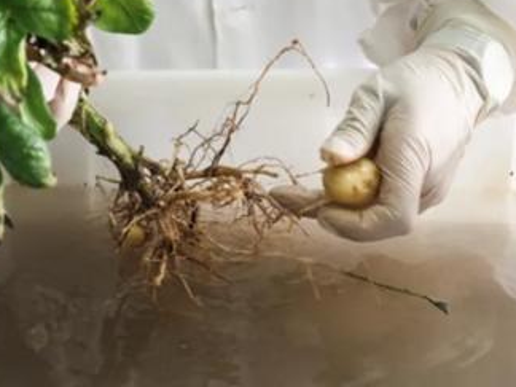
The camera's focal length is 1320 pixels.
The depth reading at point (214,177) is 105.6 cm.
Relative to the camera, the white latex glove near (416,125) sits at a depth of 100.9 cm.
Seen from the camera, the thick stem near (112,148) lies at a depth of 100.6 cm.
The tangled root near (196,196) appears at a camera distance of 102.9 cm.
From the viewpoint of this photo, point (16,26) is 78.8 cm away.
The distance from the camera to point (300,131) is 111.7 cm.
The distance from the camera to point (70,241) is 104.6 cm.
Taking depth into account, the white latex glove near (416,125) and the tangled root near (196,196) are 17.7 cm apart.
